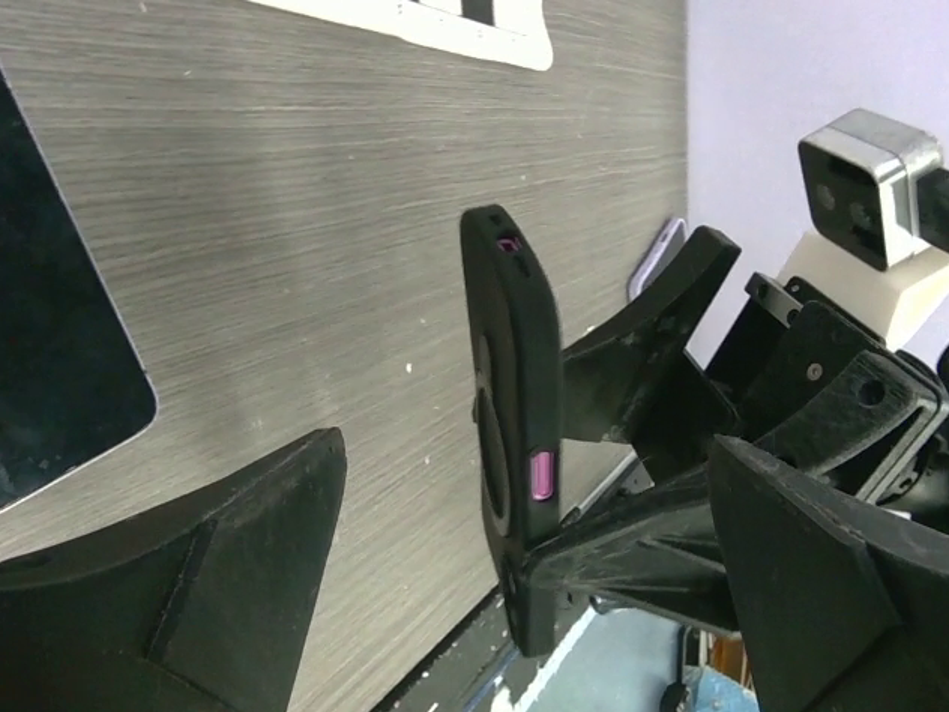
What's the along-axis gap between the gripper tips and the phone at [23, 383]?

Around 48 mm

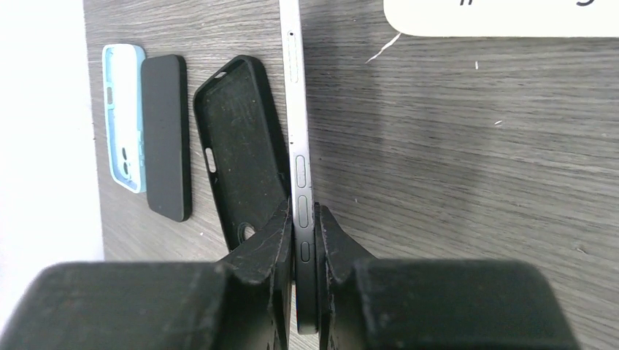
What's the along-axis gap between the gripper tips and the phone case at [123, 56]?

Around 223 mm

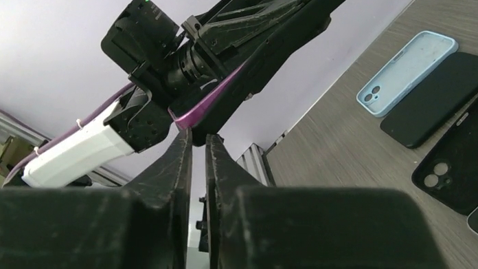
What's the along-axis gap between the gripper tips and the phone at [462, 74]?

Around 196 mm

